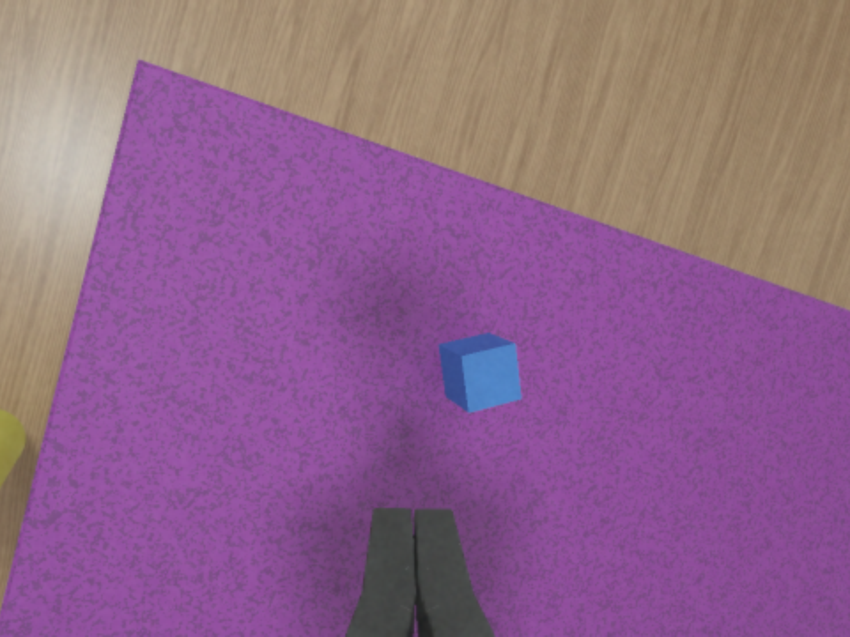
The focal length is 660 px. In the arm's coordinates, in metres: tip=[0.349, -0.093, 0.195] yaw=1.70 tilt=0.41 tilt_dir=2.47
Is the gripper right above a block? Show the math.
Block: at (480, 372)
Where the gripper would land: (290, 366)
Gap right in the picture ≈ 0.086 m
Gap up in the picture ≈ -0.001 m
Picture right, in the arm's axes = (cos(yaw), sin(yaw)) = (cos(1.70), sin(1.70)) = (-0.129, 0.992)
Picture up, in the arm's axes = (-sin(yaw), cos(yaw)) = (-0.992, -0.129)
Move = gap right × picture right + gap up × picture up = 0.086 × (-0.129, 0.992) + (-0.001) × (-0.992, -0.129) = (-0.010, 0.085) m
New position = tip + move = (0.349, -0.093) + (-0.010, 0.085) = (0.339, -0.008) m
Length of the move = √((-0.010)² + 0.085²) = 0.086 m
Lined up (within 0.02 m)? 0.086 ≥ 0.02, so no
